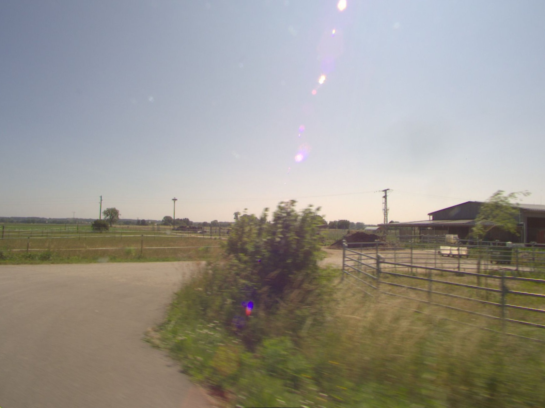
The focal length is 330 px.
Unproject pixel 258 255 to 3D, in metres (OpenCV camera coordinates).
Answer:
(-0.25, 0.88, 5.93)

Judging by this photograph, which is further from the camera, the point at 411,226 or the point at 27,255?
the point at 411,226

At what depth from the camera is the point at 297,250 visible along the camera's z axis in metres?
6.21

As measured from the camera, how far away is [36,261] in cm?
1267

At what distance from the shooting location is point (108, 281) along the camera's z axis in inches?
353

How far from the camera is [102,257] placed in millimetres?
17022

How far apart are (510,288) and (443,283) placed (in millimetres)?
2727

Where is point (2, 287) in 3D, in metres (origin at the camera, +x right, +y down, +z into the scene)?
(-5.92, 1.77, 7.30)

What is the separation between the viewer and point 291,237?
19.6ft

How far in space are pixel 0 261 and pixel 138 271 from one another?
5326 millimetres

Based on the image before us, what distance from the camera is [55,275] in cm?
951

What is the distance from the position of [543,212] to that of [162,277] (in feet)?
176

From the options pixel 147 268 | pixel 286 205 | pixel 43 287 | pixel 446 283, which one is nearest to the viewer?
pixel 286 205

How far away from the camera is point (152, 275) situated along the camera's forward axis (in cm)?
1047

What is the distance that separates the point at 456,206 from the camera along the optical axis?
56.6m

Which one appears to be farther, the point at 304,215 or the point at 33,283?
the point at 33,283

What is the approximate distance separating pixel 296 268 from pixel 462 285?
13.1 metres

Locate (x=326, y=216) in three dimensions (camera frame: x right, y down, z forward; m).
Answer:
(1.05, 0.23, 6.50)

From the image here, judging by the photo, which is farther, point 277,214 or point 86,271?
point 86,271

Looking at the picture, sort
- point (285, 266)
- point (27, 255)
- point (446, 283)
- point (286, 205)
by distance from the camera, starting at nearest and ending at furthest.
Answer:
point (285, 266), point (286, 205), point (27, 255), point (446, 283)

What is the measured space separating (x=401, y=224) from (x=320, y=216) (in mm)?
56369

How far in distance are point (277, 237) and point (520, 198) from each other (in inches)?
440

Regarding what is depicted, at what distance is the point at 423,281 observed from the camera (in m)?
16.1
